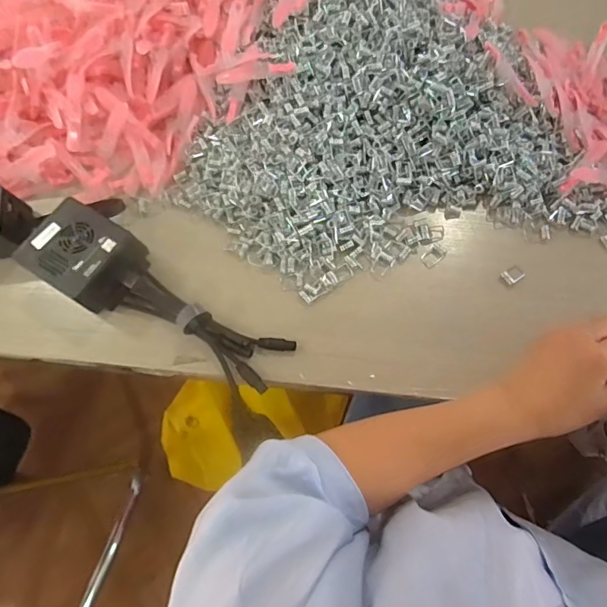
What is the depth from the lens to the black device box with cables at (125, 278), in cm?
41.1
